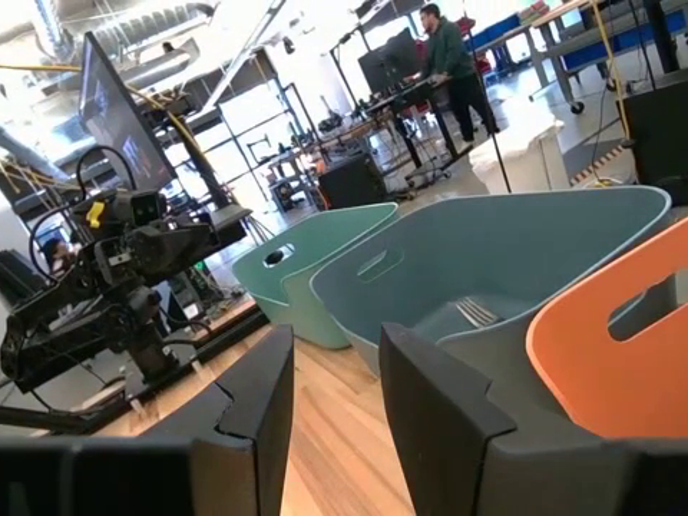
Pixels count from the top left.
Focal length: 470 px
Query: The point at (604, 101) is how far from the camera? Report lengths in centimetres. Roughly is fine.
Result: Around 440 centimetres.
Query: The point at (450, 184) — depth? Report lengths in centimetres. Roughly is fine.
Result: Around 450 centimetres.
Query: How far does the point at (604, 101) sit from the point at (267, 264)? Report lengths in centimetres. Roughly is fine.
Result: Around 460 centimetres.
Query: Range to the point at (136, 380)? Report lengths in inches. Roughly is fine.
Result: Around 28 inches.
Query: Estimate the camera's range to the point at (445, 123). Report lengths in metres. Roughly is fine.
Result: Around 5.02 metres.
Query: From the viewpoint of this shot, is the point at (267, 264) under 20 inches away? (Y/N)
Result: N.
